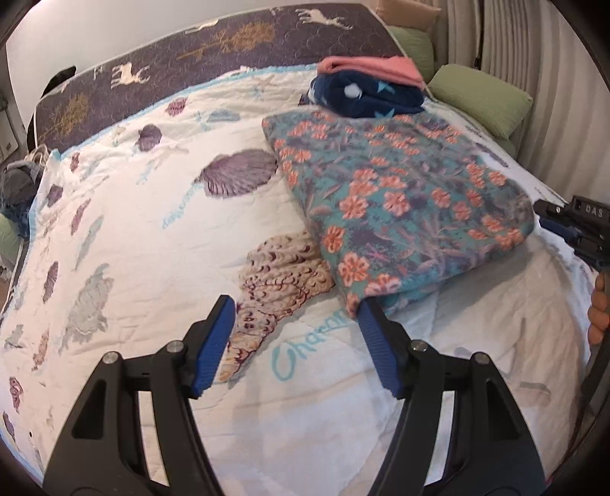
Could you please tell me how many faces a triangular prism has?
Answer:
Five faces.
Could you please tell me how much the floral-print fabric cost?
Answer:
Sorry, I can't tell from the photo.
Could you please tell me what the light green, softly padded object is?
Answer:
The light green, softly padded object is a pillow or cushion.
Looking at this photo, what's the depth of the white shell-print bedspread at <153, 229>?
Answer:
About 23.2 cm.
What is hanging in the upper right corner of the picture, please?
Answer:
A light-coloured curtain.
